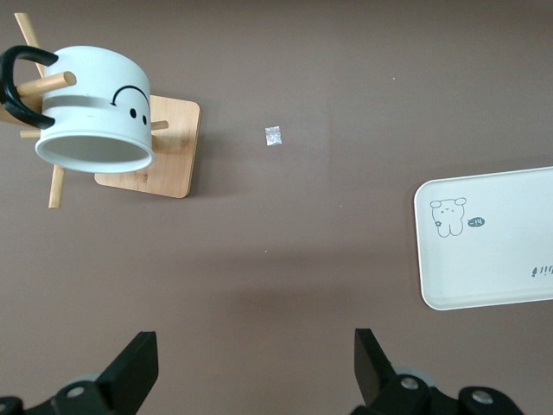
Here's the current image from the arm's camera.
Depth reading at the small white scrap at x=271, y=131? approximately 55.2 cm
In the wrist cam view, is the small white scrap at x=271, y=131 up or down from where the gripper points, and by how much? 15.8 cm up
